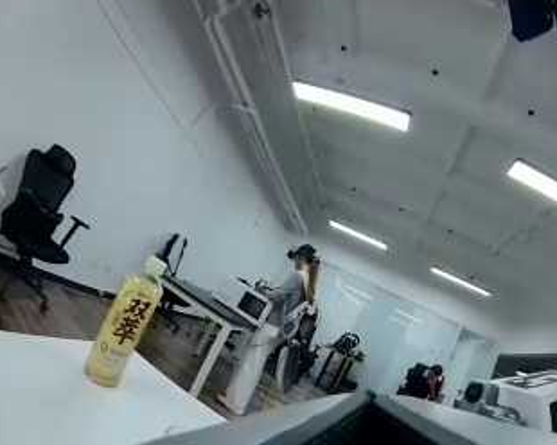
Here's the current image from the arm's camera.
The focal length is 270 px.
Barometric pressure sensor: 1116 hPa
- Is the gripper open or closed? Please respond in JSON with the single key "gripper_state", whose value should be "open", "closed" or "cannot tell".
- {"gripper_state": "cannot tell"}
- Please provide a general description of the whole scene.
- The tilted view shows a room with white walls, a wood-look floor and long bright ceiling lights. A bottle with a yellow label stands on a white surface in the foreground, and a black office chair is at the left. Farther back, a person with long hair and a dark cap stands beside a table, and another person is visible in the background at the right.
- Estimate the distance from the camera to the spot at (132, 164). Report lengths in metres.
- 2.94 metres
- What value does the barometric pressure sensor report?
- The barometric pressure sensor reports 1116 hPa.
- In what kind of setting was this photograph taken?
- The photograph was taken indoors, in what appears to be an office or workshop space.
